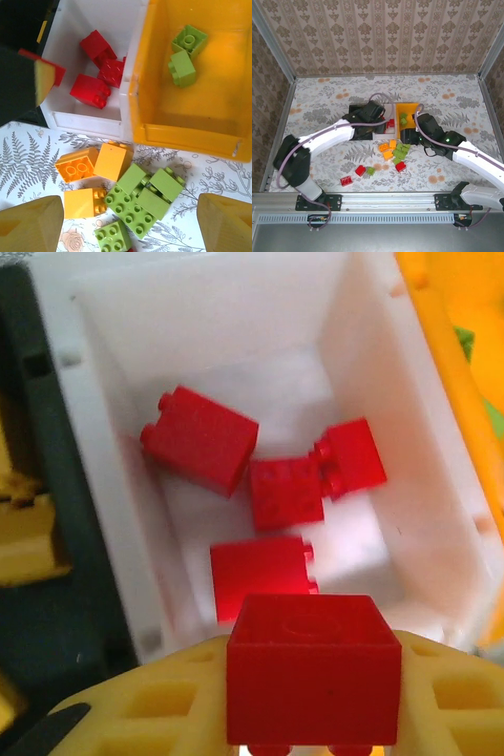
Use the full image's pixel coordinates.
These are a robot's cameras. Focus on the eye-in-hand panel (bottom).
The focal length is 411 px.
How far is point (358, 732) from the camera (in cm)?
7.3
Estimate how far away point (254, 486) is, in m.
0.183
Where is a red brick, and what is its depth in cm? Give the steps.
Pixel: (313, 667)
Endpoints: (227, 670), (400, 670)
Span in the image = 400 - 227 = 173 px
Real span ≈ 3.0 cm
Depth = focal length · real span / span in the image = 411 · 3.0 / 173 = 7.1 cm
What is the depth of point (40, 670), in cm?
17.7
